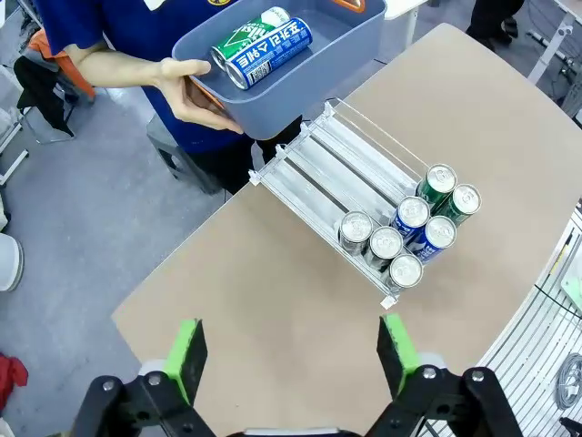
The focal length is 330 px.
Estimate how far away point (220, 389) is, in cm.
56.5
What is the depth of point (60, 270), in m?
1.63
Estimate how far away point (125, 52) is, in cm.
48.6
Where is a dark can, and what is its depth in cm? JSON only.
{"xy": [437, 236], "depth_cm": 46.6}
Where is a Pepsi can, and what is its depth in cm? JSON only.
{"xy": [413, 211], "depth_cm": 48.3}
